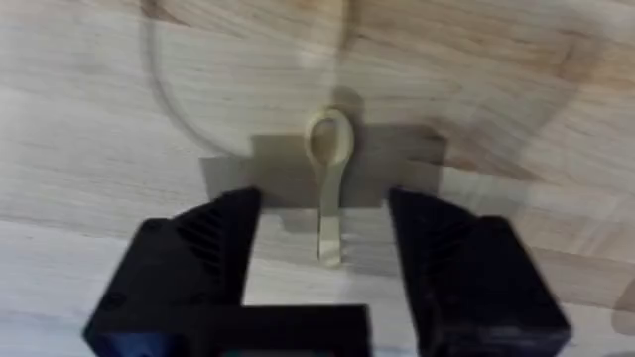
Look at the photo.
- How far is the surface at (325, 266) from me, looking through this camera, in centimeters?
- 23.5 centimeters
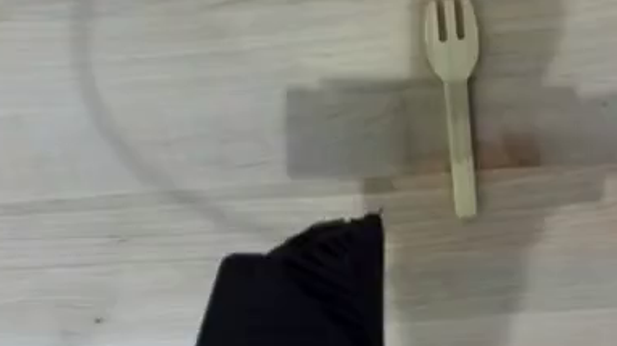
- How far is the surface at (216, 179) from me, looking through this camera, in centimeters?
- 31.2 centimeters
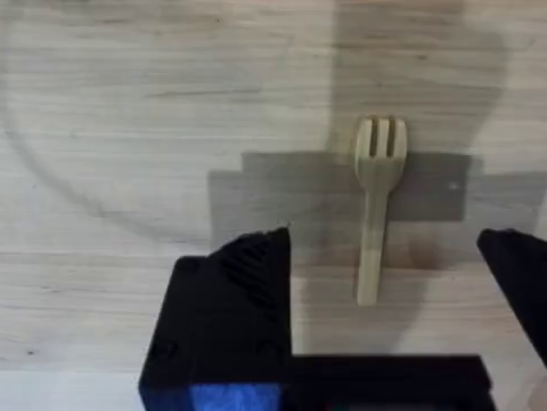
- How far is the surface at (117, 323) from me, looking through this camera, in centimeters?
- 26.0 centimeters
